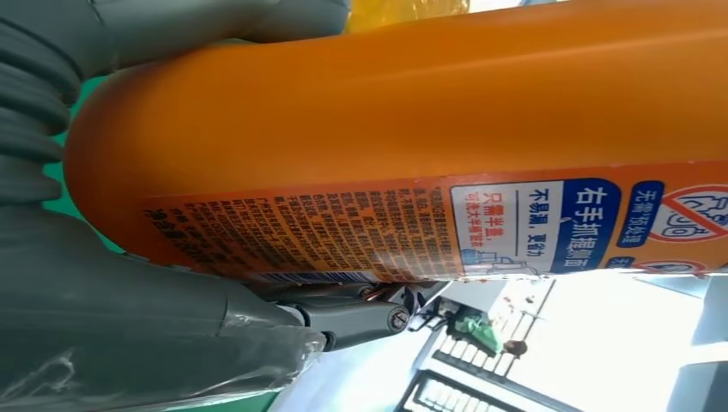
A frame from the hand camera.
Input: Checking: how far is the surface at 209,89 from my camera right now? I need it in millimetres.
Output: 87
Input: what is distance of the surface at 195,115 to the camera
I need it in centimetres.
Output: 8.7
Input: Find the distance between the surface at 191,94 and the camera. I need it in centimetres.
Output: 8.7
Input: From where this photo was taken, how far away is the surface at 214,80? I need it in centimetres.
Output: 8.7
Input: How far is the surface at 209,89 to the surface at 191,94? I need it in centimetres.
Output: 0.4
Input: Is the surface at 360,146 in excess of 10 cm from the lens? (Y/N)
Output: N
